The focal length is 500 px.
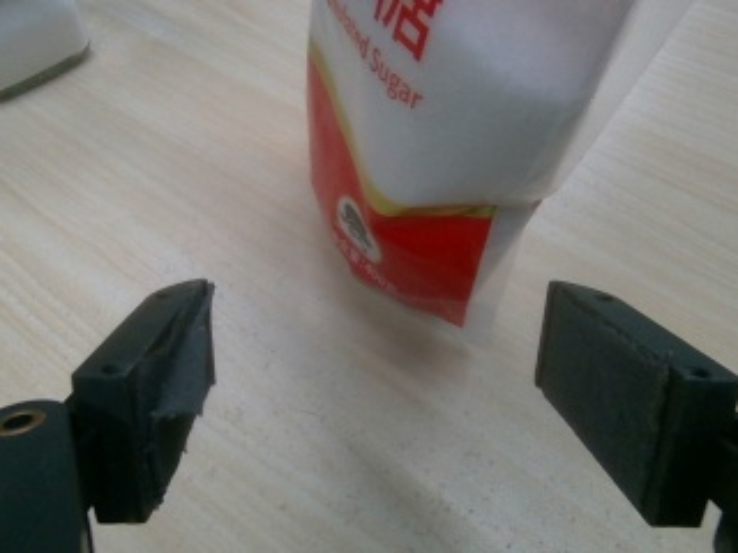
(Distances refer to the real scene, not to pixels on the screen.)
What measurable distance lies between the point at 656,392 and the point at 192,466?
12.1 centimetres

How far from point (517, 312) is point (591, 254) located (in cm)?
4.5

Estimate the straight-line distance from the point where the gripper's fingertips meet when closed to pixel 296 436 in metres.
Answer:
0.061

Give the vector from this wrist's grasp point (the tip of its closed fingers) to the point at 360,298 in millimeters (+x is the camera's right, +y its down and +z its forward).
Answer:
(-3, 1, 69)

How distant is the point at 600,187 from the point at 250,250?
0.156 m

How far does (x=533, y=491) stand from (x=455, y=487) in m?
0.023

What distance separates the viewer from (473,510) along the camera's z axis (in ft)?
0.475

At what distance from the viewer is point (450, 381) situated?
0.167m

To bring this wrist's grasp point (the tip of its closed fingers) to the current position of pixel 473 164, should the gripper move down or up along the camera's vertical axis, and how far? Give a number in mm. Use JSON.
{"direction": "up", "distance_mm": 29}

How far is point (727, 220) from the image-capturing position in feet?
0.742

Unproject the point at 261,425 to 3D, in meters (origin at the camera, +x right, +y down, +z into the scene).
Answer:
(-0.033, 0.046, 0.152)

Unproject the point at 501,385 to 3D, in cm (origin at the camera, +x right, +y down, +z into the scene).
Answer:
(4.3, 3.6, 16.9)

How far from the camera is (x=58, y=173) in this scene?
204mm

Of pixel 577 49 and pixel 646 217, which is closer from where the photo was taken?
pixel 577 49

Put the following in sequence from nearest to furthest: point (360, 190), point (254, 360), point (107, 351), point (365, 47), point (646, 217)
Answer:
point (107, 351) → point (365, 47) → point (360, 190) → point (254, 360) → point (646, 217)

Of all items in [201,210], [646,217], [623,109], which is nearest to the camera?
[201,210]

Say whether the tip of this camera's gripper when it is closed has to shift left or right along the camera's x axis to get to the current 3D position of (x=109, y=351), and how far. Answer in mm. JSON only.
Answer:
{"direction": "left", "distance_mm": 36}

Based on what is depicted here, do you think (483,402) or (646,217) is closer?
(483,402)

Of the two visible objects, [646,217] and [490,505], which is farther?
[646,217]

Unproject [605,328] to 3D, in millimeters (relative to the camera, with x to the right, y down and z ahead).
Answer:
(38, 8, 84)

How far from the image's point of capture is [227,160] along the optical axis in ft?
0.714

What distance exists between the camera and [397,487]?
146mm

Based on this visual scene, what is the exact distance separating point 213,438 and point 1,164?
15.9 centimetres

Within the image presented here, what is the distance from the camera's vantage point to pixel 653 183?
236 mm

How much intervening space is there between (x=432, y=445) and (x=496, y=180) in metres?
0.087

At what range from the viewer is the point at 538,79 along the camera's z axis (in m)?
0.087

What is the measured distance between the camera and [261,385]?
0.159 metres
